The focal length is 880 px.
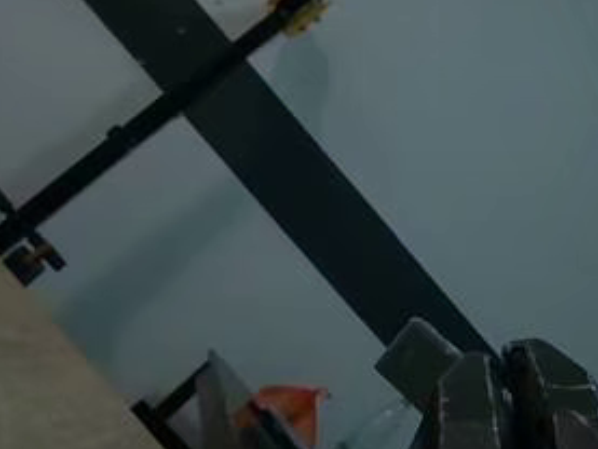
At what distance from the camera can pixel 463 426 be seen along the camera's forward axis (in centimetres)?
8.5

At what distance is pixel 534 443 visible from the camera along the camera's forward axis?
0.279 feet

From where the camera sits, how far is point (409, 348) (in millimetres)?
120

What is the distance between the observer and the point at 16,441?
55.7 cm

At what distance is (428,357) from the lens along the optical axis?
0.11 m

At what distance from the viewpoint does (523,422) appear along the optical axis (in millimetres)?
89

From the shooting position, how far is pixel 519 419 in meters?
0.09

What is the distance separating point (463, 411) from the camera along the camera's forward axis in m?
0.09
